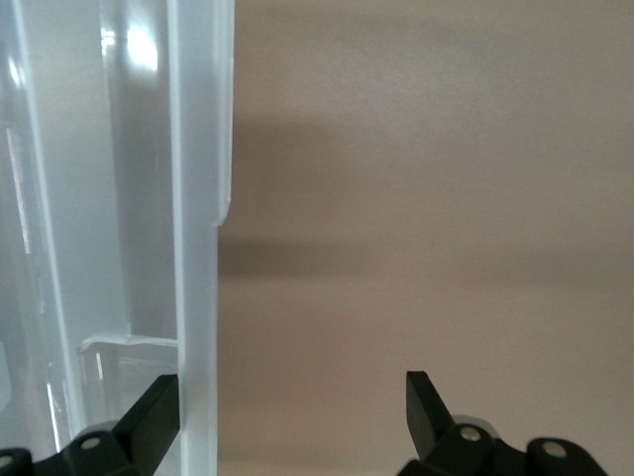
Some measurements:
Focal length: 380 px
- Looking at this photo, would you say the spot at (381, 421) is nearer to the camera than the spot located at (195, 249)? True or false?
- False.
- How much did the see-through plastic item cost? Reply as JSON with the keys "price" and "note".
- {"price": null, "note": "The price can't be told from the photo."}
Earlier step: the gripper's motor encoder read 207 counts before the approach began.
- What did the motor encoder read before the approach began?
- 207 counts
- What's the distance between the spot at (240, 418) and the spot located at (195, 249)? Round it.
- Straight line: 0.29m.
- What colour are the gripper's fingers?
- The gripper's fingers are black.
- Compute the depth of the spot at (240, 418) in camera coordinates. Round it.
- The camera is 0.37m from the spot at (240, 418).
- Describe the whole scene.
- A clear plastic container-like item fills the left side of the view, with light glinting off it. The rest is a plain tan surface with soft shadows, and two dark gripper fingers reach in from the bottom edge.
